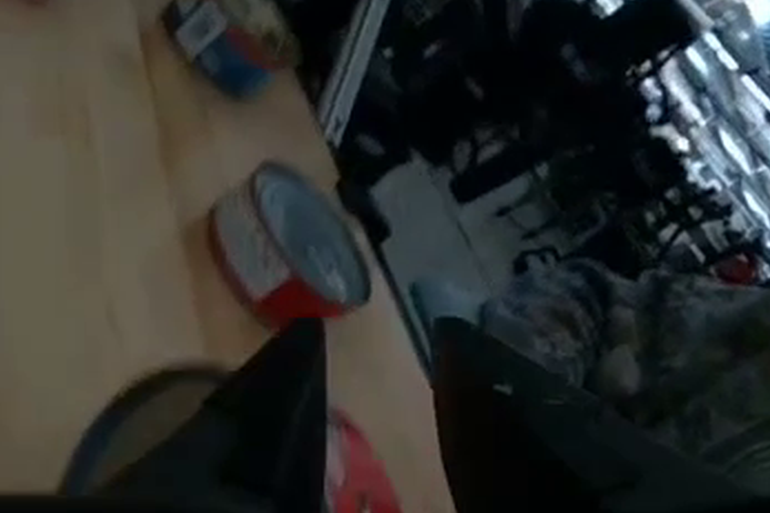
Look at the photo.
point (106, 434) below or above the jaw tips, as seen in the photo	below
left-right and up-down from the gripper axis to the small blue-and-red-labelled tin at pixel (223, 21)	left: 68 millimeters; up: 25 millimeters
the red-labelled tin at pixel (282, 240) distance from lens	320 millimeters
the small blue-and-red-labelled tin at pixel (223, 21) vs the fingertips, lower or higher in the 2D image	higher
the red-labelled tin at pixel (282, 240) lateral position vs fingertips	left: 27 millimeters
